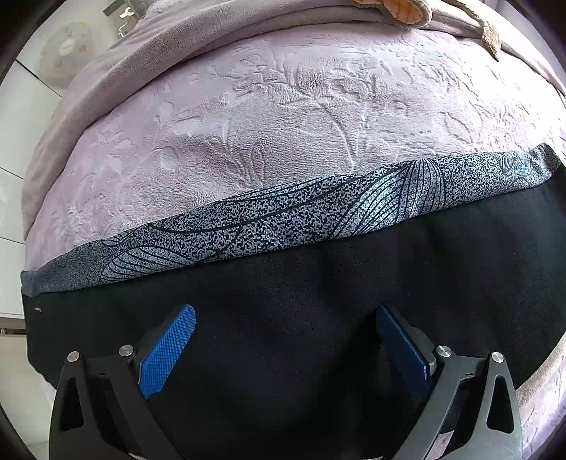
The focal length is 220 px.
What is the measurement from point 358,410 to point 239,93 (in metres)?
0.236

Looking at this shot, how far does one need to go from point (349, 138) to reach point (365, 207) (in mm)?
45

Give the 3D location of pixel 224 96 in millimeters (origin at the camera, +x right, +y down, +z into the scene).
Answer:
(-48, -119, 146)

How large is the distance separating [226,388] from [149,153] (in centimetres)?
18.8

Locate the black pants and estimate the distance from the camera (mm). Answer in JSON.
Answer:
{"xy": [318, 283], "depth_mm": 115}

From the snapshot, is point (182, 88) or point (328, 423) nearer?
point (328, 423)

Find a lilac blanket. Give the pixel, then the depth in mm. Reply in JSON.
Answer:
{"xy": [283, 117], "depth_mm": 129}

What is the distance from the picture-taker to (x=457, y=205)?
11.1cm

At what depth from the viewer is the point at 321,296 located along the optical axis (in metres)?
0.113

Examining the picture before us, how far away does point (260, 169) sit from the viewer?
0.126 meters

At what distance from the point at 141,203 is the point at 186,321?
9.9cm

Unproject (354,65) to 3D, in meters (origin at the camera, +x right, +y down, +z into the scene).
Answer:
(0.058, -0.141, 0.126)

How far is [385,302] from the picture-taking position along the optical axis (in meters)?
0.107

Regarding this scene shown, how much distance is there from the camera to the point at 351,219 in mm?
116

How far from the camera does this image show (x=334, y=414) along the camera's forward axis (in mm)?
95

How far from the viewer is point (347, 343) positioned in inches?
4.13

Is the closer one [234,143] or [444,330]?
[444,330]

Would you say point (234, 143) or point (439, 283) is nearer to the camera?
point (439, 283)

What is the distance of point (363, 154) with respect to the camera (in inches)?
4.65
